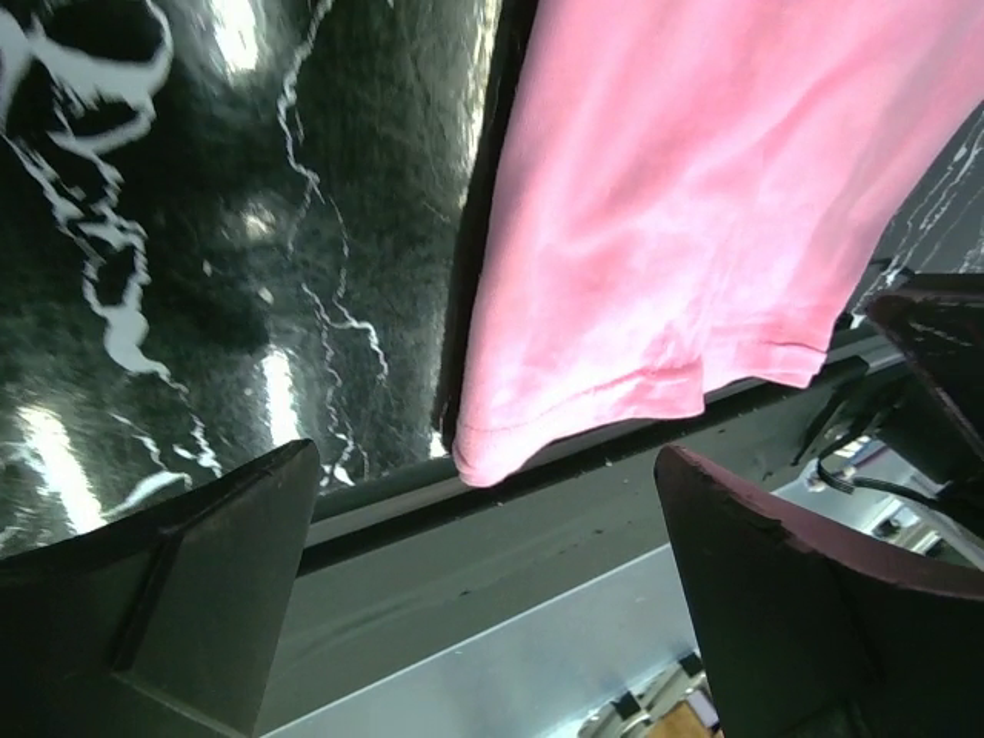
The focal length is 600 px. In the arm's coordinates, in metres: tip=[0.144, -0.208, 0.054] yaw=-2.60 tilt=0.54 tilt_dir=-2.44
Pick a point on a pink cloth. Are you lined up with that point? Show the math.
Pink cloth: at (712, 157)
Where the gripper would land: (410, 347)
Error right in the picture ≈ 0.096 m
Error up in the picture ≈ 0.041 m
Picture right, in the arm's axes = (cos(yaw), sin(yaw)) = (cos(-2.60), sin(-2.60)) = (-0.857, -0.516)
Picture up, in the arm's axes = (-sin(yaw), cos(yaw)) = (0.516, -0.857)
Move = error right × picture right + error up × picture up = 0.096 × (-0.857, -0.516) + 0.041 × (0.516, -0.857) = (-0.061, -0.085) m
Target = tip + move = (0.144, -0.208) + (-0.061, -0.085) = (0.083, -0.293) m
Distance to move = √((-0.061)² + (-0.085)²) = 0.105 m
Lined up (within 0.02 m)? 0.105 ≥ 0.02, so no
